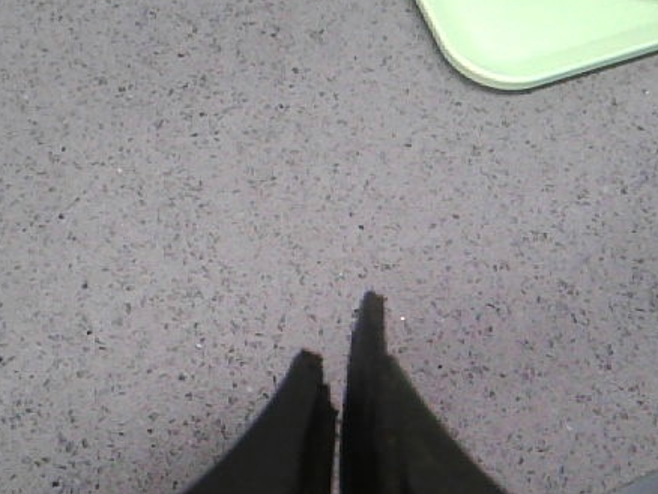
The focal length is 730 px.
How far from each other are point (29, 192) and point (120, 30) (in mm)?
91

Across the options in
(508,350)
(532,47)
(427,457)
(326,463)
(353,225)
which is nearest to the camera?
(427,457)

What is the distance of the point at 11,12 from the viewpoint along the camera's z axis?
0.350 m

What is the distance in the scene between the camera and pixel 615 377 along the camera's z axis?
28.9 centimetres

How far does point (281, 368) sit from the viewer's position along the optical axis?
0.286m

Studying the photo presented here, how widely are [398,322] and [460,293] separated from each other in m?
0.029

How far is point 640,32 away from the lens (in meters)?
0.355

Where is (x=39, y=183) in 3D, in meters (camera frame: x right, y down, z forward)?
(-0.121, -0.026, 0.314)

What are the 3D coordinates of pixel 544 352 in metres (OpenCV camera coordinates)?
(0.086, 0.042, 0.292)

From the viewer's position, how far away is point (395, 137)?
0.331m

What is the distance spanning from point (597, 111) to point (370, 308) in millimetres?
249

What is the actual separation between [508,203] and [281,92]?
114 mm

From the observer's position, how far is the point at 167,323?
0.956 ft

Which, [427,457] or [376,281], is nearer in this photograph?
[427,457]

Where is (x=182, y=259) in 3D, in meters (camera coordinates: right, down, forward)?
(-0.060, 0.005, 0.303)

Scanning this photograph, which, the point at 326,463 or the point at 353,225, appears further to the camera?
the point at 353,225

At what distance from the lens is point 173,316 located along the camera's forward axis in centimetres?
29.3

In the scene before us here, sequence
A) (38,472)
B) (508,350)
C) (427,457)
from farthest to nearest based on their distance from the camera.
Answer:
(508,350)
(38,472)
(427,457)

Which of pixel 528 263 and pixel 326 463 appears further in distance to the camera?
pixel 528 263

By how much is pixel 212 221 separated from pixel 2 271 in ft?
0.275

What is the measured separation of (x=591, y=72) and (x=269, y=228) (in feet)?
0.567

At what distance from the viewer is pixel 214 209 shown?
1.026 ft

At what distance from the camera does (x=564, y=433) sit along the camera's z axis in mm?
279
